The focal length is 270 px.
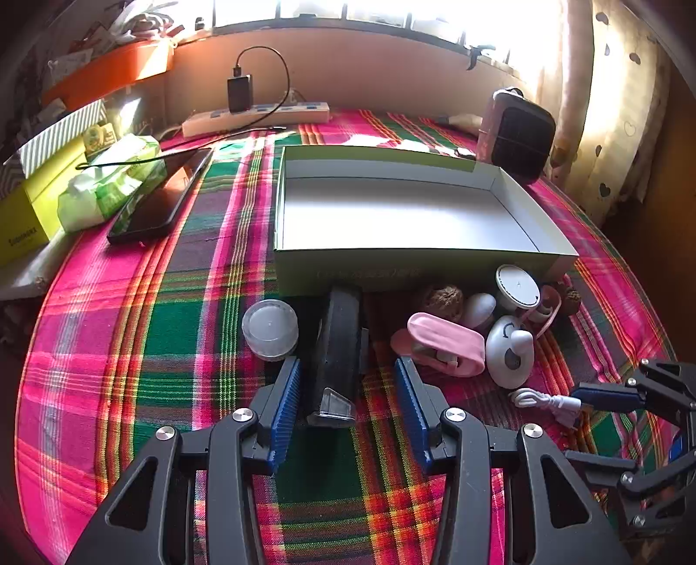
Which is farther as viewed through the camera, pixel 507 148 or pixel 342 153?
pixel 507 148

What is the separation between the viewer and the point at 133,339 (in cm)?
12.3

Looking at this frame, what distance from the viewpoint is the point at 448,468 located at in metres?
0.064

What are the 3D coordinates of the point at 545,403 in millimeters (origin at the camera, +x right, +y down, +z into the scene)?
(113, 62, 113)

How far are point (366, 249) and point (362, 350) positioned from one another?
0.049 meters

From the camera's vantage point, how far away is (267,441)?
7.0 centimetres

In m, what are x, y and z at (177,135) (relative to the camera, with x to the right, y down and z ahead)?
(-0.308, -0.289, 0.347)

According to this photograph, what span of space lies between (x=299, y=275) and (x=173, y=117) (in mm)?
598

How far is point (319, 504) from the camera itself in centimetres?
8.8

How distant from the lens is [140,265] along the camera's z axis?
0.515 ft

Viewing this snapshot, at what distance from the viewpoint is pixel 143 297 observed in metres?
0.141

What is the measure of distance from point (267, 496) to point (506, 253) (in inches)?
7.35

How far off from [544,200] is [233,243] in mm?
422

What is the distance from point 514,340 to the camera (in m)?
0.123

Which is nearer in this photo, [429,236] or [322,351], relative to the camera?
[322,351]

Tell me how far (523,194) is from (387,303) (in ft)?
0.670

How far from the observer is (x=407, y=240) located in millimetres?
194

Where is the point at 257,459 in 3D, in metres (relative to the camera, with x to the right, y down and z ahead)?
(-0.026, 0.047, 0.063)

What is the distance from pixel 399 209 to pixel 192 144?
0.332 meters

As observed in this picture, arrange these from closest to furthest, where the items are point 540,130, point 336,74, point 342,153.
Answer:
point 342,153 → point 540,130 → point 336,74

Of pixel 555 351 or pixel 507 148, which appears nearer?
pixel 555 351

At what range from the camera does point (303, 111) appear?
354mm

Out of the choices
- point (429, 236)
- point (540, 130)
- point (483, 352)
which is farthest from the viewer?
point (540, 130)
